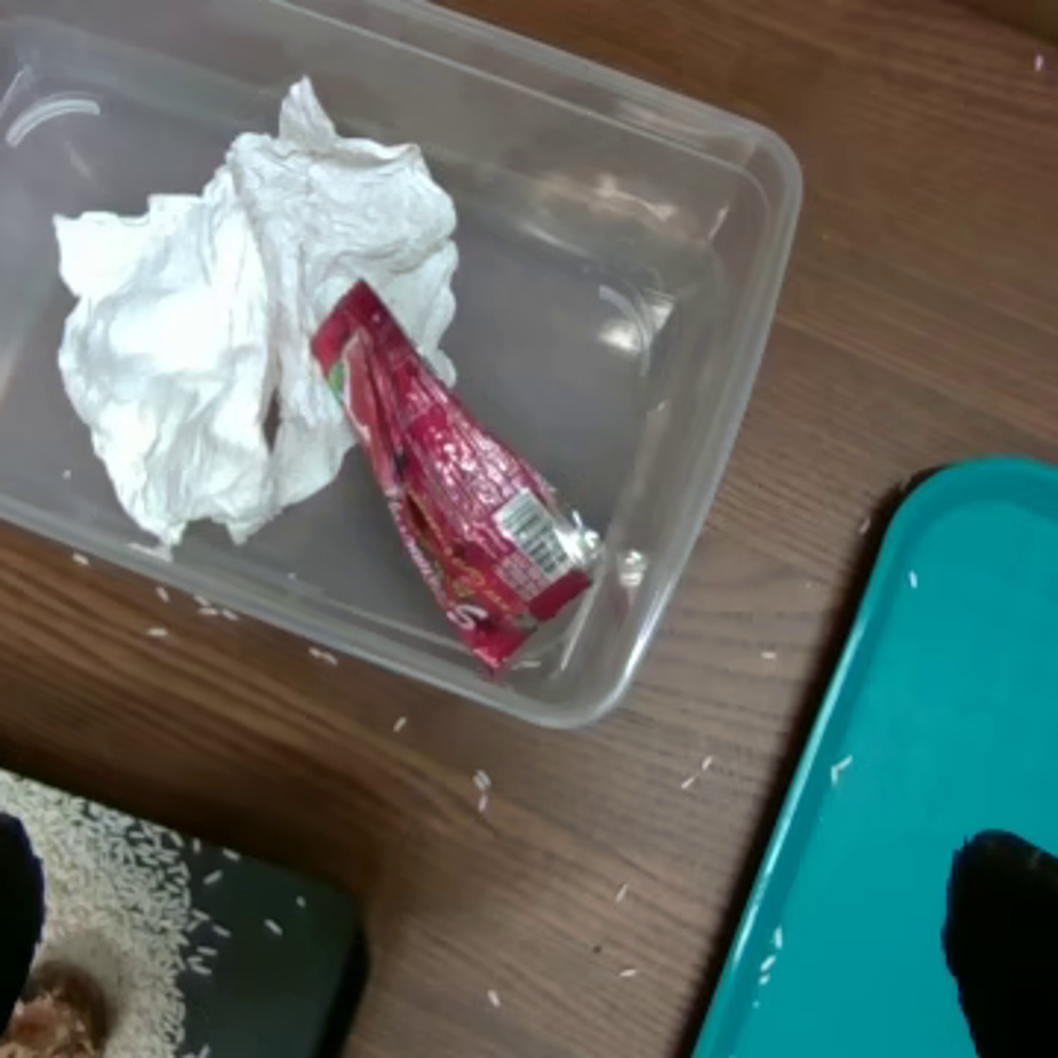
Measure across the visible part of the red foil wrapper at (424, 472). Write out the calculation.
True size: about 12.8 cm
Edges: (313, 349), (553, 615)
Size in pixels = sqrt((553 - 313)^2 + (615 - 349)^2) = 358 px
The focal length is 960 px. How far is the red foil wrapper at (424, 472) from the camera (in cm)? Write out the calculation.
Depth = focal length * true size / size in pixels = 960 * 12.8 / 358 = 34.3 cm
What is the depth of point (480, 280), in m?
0.38
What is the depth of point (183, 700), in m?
0.35
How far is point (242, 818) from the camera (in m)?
0.35
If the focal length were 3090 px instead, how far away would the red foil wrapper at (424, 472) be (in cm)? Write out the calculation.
Depth = focal length * true size / size in pixels = 3090 * 12.8 / 358 = 110.5 cm
